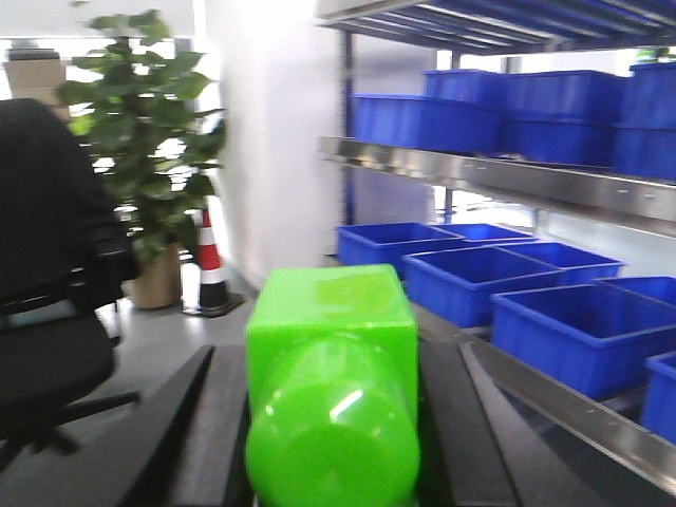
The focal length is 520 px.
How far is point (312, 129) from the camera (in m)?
2.52
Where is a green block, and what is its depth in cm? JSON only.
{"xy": [332, 421], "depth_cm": 7.5}
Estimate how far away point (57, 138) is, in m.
1.71
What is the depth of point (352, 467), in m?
0.07
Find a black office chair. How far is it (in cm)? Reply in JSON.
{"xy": [48, 275], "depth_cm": 167.2}
